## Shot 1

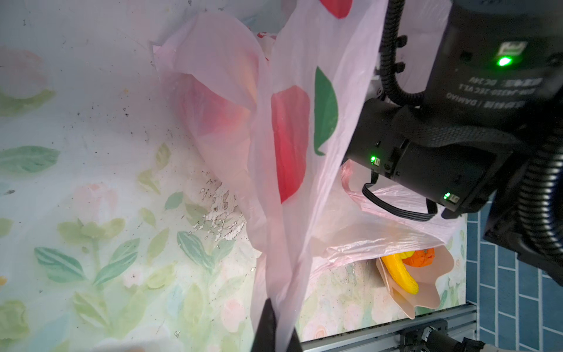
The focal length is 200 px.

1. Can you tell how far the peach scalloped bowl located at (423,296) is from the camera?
About 0.419 metres
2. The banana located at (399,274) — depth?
About 0.380 metres
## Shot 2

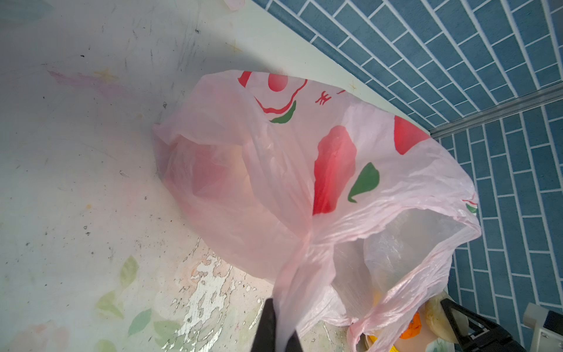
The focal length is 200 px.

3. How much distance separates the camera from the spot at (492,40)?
About 0.450 metres
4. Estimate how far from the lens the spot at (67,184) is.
About 0.210 metres
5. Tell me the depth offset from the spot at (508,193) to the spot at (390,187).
About -0.508 metres
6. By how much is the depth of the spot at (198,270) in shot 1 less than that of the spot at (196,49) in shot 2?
0.042 metres
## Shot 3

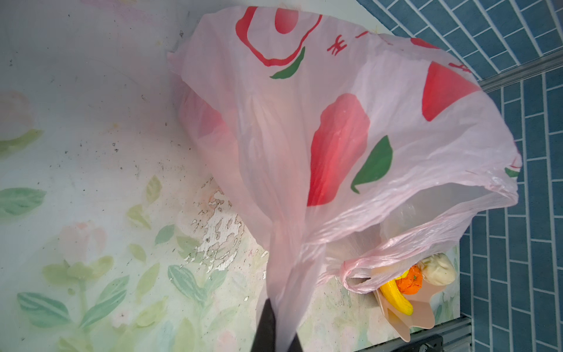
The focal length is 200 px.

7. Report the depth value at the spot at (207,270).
About 0.272 metres
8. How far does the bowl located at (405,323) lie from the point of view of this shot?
About 0.403 metres
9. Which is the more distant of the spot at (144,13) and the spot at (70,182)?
The spot at (144,13)
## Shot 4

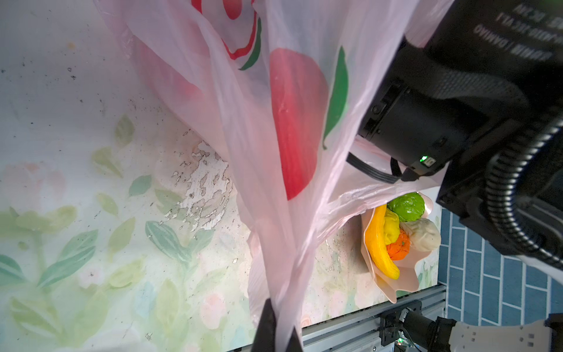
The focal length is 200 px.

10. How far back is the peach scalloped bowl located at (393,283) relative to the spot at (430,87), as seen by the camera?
About 0.328 metres
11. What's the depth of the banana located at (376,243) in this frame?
About 0.362 metres
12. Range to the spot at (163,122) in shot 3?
About 0.256 metres
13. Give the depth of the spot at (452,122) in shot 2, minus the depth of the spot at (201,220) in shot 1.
0.472 metres
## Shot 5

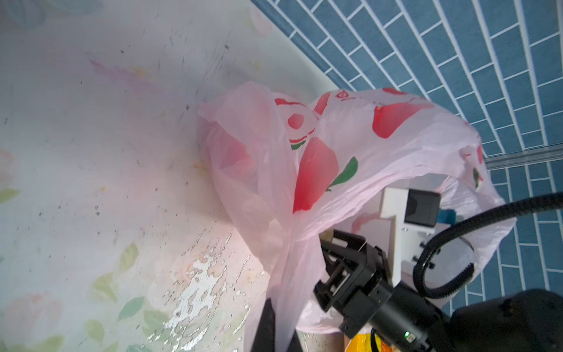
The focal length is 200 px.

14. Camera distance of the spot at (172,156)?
About 0.275 metres
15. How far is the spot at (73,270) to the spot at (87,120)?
About 0.156 metres
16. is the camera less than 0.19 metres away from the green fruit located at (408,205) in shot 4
Nope
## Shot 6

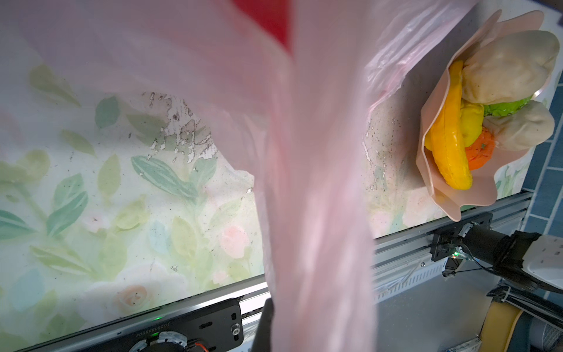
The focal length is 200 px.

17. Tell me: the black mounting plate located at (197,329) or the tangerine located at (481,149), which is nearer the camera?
The black mounting plate
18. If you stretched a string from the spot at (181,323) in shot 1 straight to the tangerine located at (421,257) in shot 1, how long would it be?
About 0.455 metres
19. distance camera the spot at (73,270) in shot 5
About 0.207 metres
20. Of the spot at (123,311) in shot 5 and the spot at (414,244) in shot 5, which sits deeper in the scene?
The spot at (123,311) in shot 5
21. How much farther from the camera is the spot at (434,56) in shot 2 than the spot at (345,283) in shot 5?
0.322 metres
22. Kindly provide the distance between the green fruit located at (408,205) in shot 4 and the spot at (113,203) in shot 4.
About 0.467 metres
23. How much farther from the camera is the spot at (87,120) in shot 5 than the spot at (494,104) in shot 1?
0.141 metres
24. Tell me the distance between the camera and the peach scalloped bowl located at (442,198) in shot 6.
About 0.307 metres
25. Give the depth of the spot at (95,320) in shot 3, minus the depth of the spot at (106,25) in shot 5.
-0.035 metres
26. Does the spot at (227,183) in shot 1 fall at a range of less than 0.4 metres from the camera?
Yep
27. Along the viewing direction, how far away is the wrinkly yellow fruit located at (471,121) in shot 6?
About 0.251 metres
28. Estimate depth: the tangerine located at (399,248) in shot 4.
About 0.410 metres
